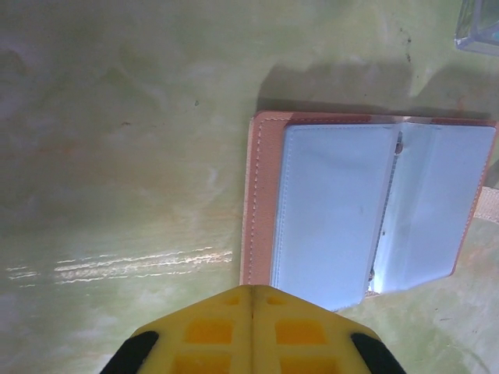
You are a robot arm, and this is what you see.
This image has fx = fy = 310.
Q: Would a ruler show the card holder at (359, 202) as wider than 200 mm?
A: No
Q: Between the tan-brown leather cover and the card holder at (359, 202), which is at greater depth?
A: the card holder
